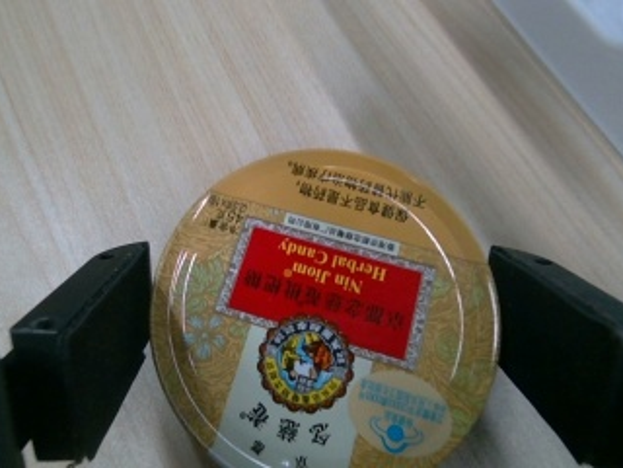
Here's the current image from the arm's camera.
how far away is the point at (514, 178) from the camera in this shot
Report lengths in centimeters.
12.2 centimeters
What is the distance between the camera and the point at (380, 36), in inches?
5.3 inches
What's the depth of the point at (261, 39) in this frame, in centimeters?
13.3 centimeters
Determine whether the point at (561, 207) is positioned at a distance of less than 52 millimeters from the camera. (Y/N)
N
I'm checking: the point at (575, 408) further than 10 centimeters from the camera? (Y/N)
N
